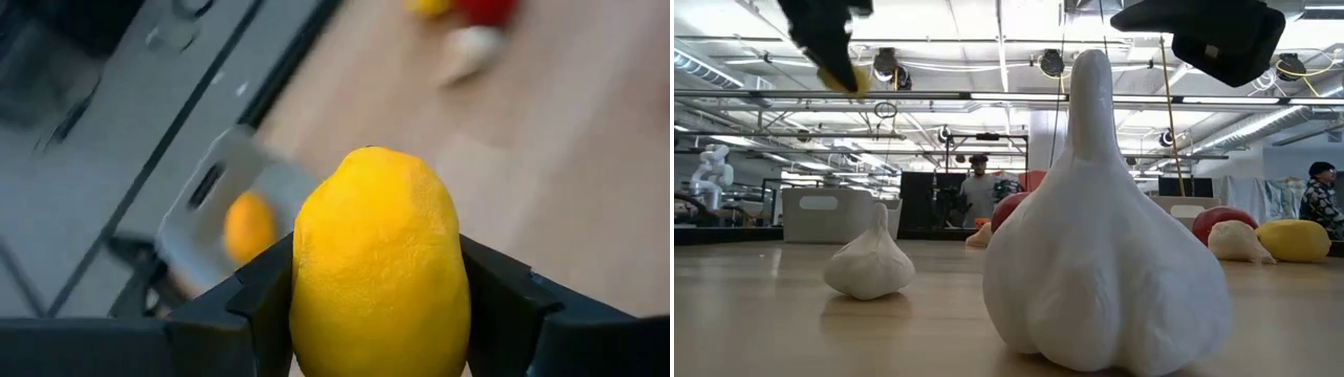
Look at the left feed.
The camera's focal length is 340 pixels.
* **fingertips to the yellow lemon at (377, 263):** 1.5 inches.
